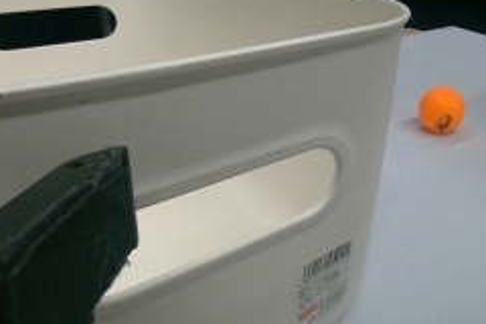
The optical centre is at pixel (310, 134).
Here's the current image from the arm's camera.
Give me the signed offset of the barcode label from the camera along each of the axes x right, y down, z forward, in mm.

7, 65, 194

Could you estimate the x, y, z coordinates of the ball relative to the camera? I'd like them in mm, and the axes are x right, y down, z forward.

117, -21, 388

